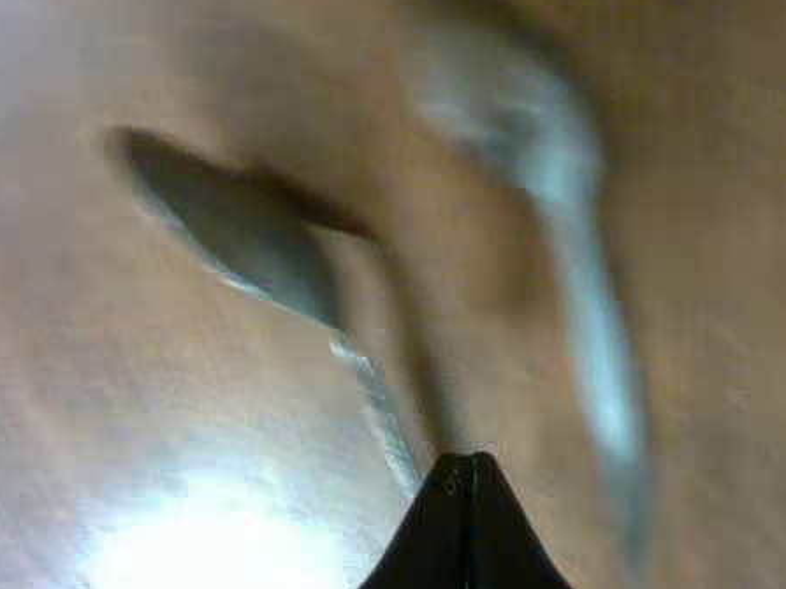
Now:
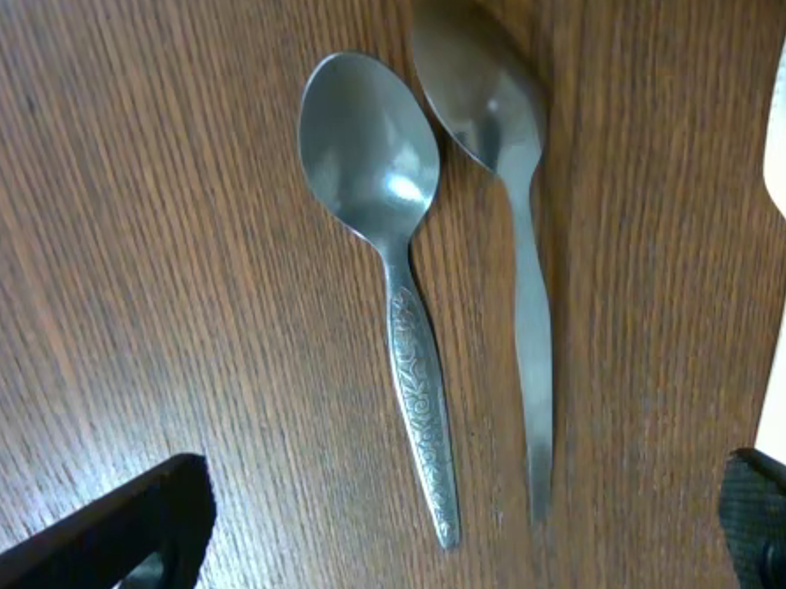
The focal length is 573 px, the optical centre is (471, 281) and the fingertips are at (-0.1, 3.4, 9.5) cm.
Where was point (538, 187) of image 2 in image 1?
[593, 198]
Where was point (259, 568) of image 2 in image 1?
out of view
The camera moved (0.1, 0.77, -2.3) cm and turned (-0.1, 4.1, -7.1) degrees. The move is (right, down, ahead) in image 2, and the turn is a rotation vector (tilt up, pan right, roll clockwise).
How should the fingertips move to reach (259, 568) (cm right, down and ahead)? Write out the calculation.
Match in image 1: out of view, so can't triangulate
Depth ≈ 15.7 cm
Right of the camera ≈ -5.9 cm
Down from the camera ≈ 8.0 cm
Offset = (right, down, depth) − fingertips = (-5.9, 8.0, 15.7) − (-0.1, 3.4, 9.5) = (-5.8, 4.6, 6.2) cm
Between the fingers? no
